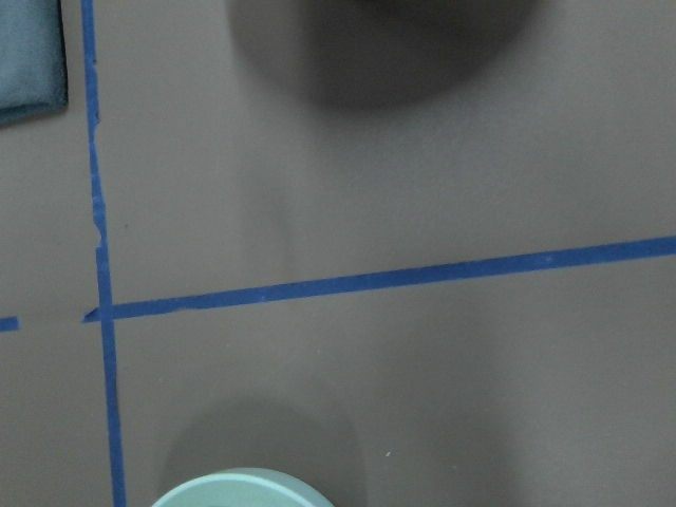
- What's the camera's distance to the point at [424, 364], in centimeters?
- Close to 28.6 centimeters.
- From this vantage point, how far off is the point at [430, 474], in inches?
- Its depth is about 11.1 inches.
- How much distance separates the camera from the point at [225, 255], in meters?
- The camera is 0.316 meters from the point at [225, 255].
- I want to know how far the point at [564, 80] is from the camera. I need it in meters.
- It's roughly 0.279 meters from the lens.
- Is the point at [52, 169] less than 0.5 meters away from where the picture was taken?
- Yes.
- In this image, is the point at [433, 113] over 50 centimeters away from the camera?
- No.
